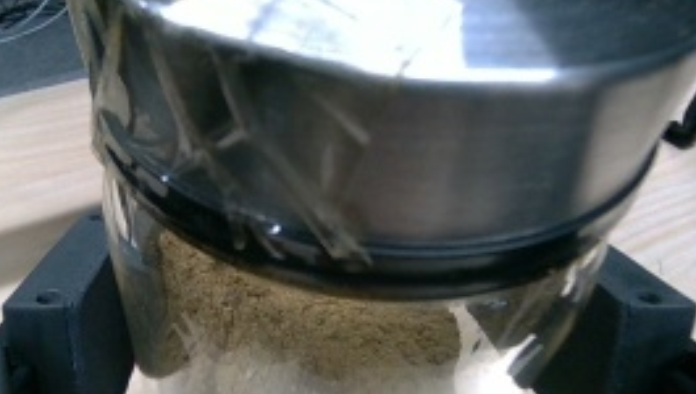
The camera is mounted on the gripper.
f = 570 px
Q1. Give the range difference of the surface at column 6, row 74 relative to the surface at column 305, row 379.
A1. ~1385 millimeters

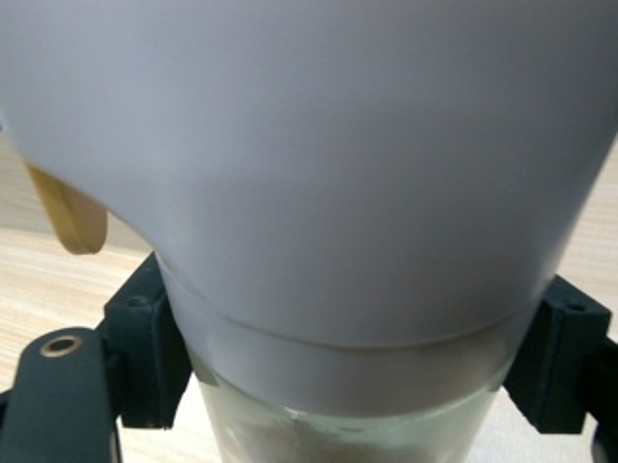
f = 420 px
Q2. Give the range difference of the surface at column 559, row 392 relative to the white-lidded jar located at column 311, row 193.
A2. ~32 millimeters

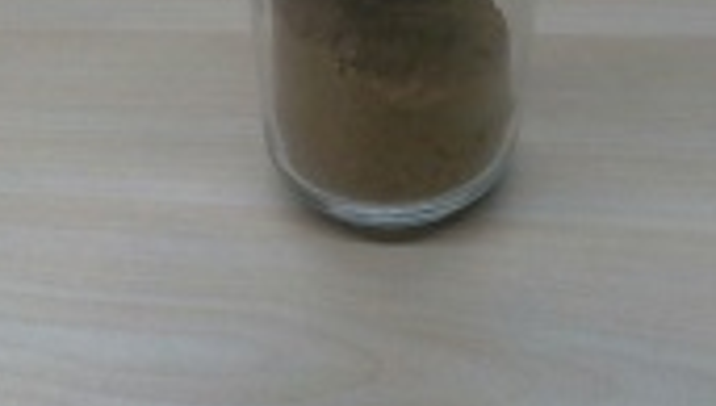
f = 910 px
Q3. Give the range difference of the surface at column 659, row 48 relative to the surface at column 370, row 395.
A3. ~85 millimeters

